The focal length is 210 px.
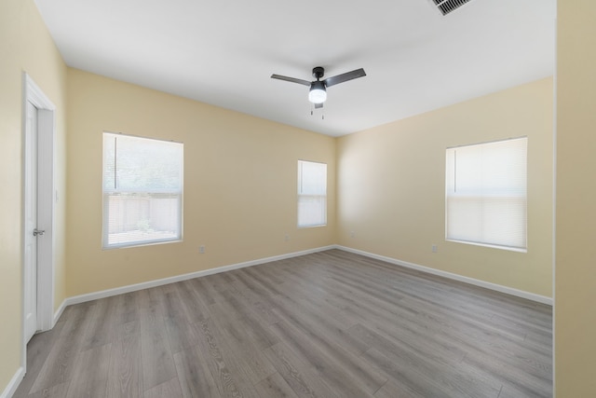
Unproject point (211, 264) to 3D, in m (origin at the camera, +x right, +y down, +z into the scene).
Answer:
(-1.45, 1.10, 3.59)

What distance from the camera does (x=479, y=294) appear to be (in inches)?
115

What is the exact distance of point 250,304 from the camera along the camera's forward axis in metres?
2.60

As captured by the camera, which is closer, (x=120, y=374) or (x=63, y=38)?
(x=120, y=374)

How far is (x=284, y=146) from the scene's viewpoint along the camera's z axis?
451 centimetres

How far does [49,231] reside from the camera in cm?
207

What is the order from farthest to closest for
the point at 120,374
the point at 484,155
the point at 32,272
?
the point at 484,155
the point at 32,272
the point at 120,374

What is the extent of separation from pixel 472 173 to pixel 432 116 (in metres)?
1.16

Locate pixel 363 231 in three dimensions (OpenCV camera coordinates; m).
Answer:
(1.49, 0.74, 4.81)

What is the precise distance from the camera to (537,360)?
5.60 ft

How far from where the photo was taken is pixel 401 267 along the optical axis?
398 cm

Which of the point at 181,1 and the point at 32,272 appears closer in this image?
the point at 181,1

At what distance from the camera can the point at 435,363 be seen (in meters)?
1.68

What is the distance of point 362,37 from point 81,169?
11.6ft

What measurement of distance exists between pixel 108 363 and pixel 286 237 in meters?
3.18

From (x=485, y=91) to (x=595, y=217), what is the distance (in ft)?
9.70

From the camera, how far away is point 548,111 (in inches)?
104

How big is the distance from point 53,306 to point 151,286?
99cm

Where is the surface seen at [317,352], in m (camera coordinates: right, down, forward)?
(0.16, 1.30, 1.79)

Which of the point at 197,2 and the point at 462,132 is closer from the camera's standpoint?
the point at 197,2

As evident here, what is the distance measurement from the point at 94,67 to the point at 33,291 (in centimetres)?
251

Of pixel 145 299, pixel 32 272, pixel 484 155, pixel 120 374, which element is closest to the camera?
pixel 120 374

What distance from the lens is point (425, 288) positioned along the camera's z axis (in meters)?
3.07
